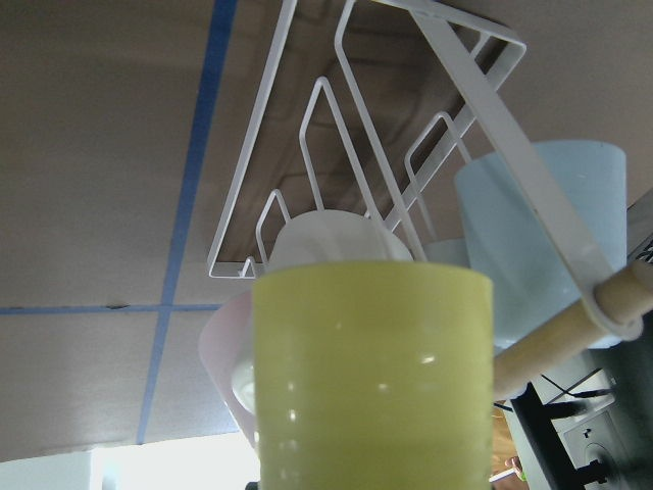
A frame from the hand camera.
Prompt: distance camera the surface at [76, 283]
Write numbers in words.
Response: Thirty-five centimetres

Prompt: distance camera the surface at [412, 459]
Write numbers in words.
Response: Ten centimetres

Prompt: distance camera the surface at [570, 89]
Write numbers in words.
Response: Thirty centimetres

